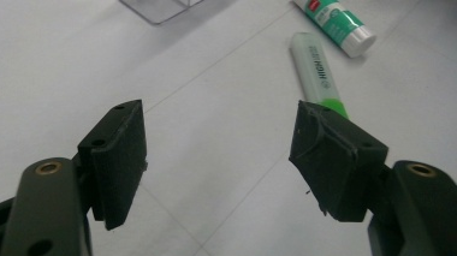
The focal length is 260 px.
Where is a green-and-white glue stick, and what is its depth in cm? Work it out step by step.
Location: (315, 77)
Edges: (301, 82), (330, 72)
Size in the image = √((330 − 301)² + (82 − 72)²) = 31 px
Real size ≈ 2.4 cm
Depth = focal length × real size / size in the image = 260 × 2.4 / 31 = 20.1 cm
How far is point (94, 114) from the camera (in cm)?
18.5
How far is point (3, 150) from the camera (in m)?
0.16
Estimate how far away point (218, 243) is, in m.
0.15
